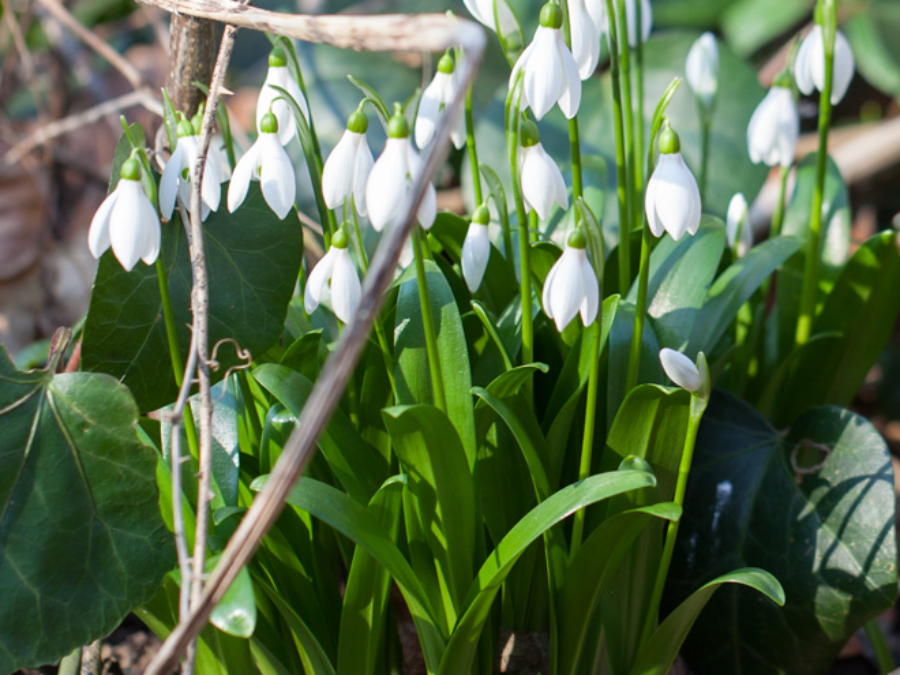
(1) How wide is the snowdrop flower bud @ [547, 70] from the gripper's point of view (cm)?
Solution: 1.2cm
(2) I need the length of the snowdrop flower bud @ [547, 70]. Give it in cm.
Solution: 2.0cm
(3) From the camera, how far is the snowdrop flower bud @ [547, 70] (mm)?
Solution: 308mm
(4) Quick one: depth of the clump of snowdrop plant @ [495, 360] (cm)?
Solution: 35.3cm
